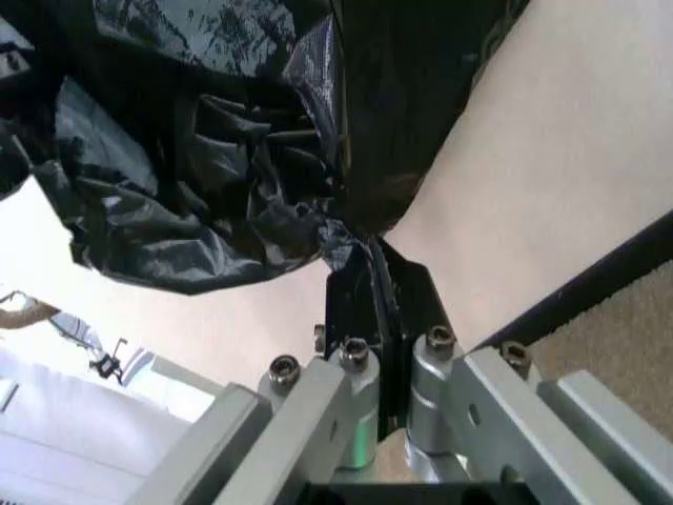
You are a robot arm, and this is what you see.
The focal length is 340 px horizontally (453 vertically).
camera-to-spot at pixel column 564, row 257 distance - 440 mm
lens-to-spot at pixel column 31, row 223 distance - 490 mm
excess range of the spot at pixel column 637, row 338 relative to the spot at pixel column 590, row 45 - 120 mm
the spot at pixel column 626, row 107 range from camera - 326 mm
